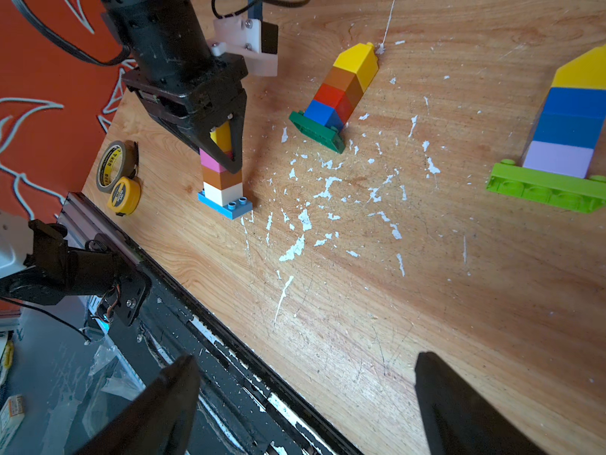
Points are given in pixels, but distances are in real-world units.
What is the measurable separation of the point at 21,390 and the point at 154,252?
43.3 centimetres

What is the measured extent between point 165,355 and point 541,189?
0.43 metres

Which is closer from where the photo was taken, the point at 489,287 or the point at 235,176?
the point at 489,287

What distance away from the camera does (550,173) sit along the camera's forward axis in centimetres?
16.7

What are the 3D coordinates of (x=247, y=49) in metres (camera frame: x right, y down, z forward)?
(-0.053, -0.160, 0.243)

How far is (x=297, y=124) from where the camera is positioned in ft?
0.92

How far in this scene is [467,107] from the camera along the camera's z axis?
228 millimetres

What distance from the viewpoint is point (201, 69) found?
0.21m

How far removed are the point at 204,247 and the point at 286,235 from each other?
13.1 centimetres

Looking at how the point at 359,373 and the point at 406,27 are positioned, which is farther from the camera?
the point at 406,27

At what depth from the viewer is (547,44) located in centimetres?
20.8

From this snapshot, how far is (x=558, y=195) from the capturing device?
17.4cm

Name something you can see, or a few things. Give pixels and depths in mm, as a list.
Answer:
- wooden counter (343, 315): 245 mm
- lime plate (553, 189): 173 mm
- dark green plate (316, 132): 264 mm
- short light blue plastic plate (231, 207): 306 mm

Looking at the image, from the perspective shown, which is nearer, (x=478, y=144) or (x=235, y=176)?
(x=478, y=144)

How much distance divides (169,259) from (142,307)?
0.08 metres

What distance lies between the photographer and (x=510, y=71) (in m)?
0.22

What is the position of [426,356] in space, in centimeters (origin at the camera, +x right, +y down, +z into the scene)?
(4.5, 4.4, 9.4)

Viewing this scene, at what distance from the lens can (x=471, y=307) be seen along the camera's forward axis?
199 mm
